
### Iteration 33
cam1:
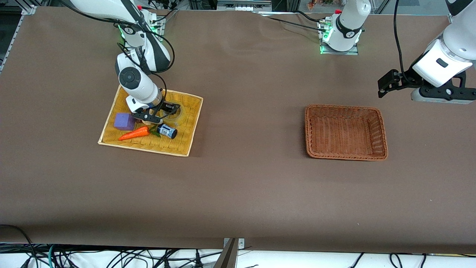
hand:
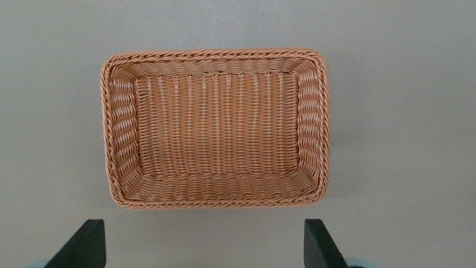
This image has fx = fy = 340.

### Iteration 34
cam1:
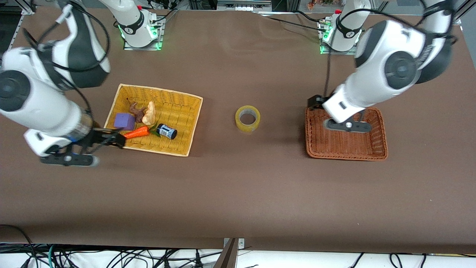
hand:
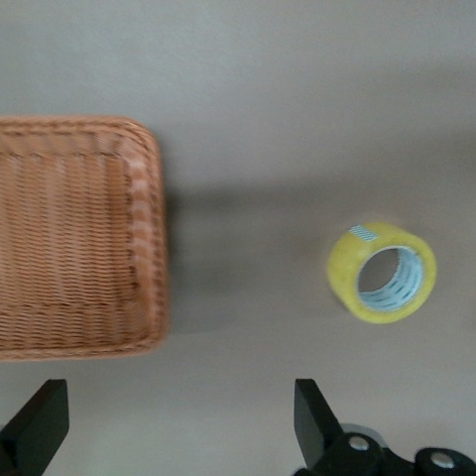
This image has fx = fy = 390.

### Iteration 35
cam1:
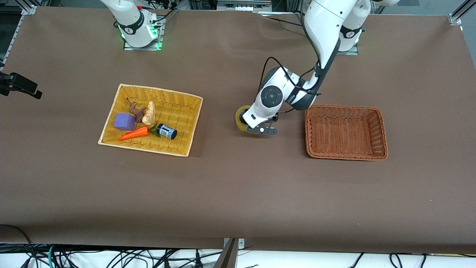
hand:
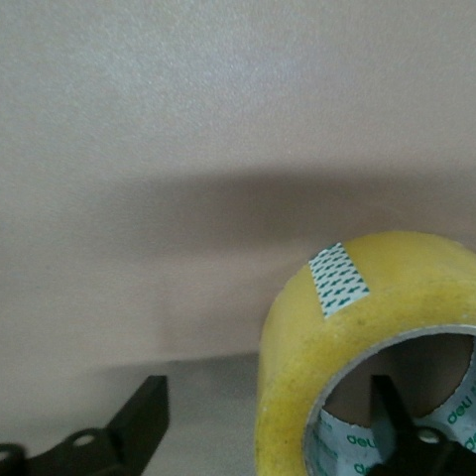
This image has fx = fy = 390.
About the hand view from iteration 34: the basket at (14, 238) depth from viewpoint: 0.421 m
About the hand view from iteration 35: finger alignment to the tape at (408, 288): 0.042 m right, 0.055 m up
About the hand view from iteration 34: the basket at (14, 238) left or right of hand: Left
